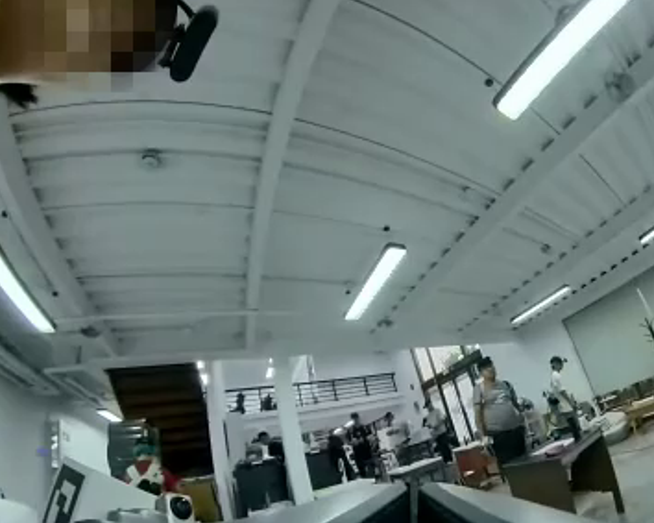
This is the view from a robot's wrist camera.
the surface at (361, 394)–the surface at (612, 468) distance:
3.6 m
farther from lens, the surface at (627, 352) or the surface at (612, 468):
the surface at (627, 352)
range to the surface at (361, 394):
4.1 m
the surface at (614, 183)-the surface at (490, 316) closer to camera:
the surface at (614, 183)
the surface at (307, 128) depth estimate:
1.8 m
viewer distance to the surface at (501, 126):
1.8 m
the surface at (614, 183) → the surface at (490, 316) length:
2.8 m
